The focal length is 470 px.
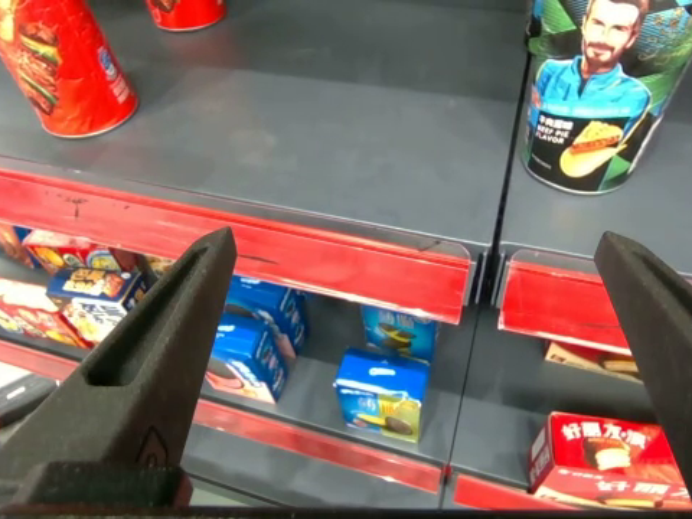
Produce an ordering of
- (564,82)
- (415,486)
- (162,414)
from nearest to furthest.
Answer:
1. (162,414)
2. (564,82)
3. (415,486)

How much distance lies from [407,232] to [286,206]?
7.5cm

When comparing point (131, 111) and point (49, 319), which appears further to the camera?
point (49, 319)

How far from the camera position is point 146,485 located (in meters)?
0.063

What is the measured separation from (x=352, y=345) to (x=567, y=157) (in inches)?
18.65

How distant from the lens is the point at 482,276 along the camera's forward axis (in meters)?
0.259

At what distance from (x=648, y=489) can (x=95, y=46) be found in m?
0.613

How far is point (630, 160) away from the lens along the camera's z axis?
25.3 centimetres

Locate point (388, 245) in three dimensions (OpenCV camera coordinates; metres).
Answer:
(0.025, -0.008, 0.268)

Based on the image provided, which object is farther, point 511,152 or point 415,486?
point 415,486

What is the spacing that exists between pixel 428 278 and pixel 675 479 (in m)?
0.381

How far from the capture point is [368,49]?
1.292 feet

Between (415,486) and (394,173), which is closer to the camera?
(394,173)

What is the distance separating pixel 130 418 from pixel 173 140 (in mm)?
304

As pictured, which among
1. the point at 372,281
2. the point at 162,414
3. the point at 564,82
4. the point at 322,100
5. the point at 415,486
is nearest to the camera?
the point at 162,414

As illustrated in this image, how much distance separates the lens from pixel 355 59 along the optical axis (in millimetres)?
386

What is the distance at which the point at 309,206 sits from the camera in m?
0.286

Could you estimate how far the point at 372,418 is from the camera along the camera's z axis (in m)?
0.573

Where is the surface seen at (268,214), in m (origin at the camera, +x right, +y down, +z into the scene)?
(-0.046, -0.028, 0.291)

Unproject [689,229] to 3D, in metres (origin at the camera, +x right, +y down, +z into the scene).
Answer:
(0.190, -0.016, 0.243)

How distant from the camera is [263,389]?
1.997ft

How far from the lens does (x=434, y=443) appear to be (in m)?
0.593

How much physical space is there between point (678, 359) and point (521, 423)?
0.570 m
